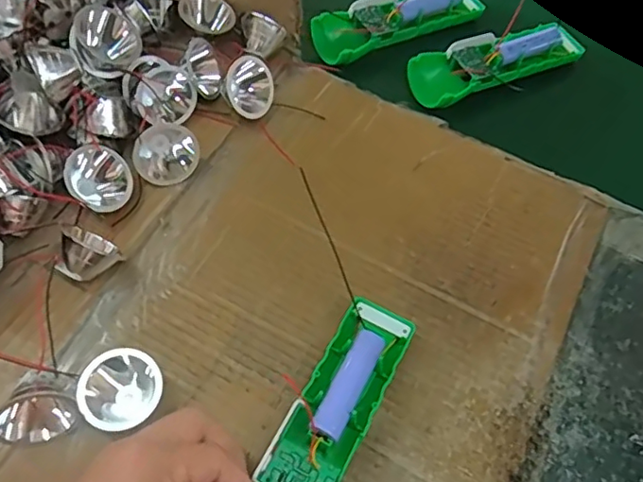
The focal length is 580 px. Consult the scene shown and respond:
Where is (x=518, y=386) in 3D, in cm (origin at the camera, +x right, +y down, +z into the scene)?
(11.8, 8.7, 34.6)

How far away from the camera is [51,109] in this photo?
366 mm

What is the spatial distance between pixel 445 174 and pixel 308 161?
9.9cm

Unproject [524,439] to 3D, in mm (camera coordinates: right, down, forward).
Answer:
(117, 115, 332)

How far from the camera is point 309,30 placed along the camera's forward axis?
0.463 m

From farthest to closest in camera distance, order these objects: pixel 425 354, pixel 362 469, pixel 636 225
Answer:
pixel 636 225 > pixel 425 354 > pixel 362 469

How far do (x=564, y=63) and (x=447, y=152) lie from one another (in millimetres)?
141

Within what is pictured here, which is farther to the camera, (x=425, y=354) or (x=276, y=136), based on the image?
(x=276, y=136)

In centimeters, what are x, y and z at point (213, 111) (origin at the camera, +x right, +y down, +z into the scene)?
(-8.0, -9.6, 42.3)

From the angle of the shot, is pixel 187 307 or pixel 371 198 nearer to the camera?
pixel 187 307

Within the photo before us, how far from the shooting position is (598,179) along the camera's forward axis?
1.411 feet

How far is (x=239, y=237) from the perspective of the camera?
386mm

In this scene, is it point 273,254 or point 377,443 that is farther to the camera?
point 273,254

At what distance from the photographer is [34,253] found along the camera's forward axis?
0.358m

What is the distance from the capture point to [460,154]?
1.379 ft

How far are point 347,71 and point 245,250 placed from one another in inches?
7.00

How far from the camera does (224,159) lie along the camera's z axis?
410mm

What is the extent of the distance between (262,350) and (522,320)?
164 mm

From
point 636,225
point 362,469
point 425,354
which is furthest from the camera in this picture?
point 636,225

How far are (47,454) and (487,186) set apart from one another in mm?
323

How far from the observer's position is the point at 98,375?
1.064 ft

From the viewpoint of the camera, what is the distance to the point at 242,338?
35.5cm

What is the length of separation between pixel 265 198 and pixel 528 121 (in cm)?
21.7
